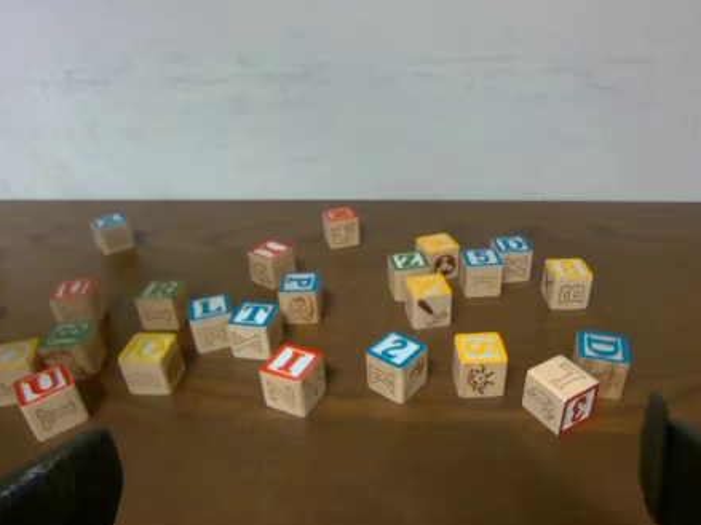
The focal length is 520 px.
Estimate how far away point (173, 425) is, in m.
0.326
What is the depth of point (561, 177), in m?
0.589
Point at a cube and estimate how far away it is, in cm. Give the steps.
Pixel: (561, 388)
Edge pixels: (531, 371), (588, 416)
Size in the image = sqrt((588 - 531)**2 + (416 - 371)**2) = 73 px
Physical size ~ 4.4 cm
Depth = focal length * physical size / size in the image = 520 * 4.4 / 73 = 31.3 cm
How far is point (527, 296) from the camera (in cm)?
43.4
